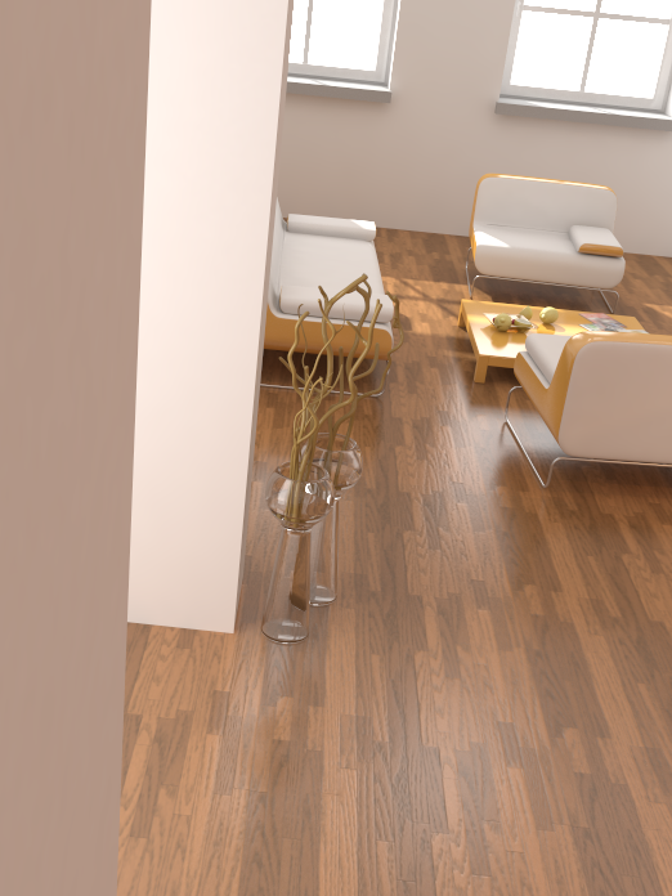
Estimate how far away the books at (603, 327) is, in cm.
628.2
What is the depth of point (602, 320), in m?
6.432
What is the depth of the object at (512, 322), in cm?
611.7
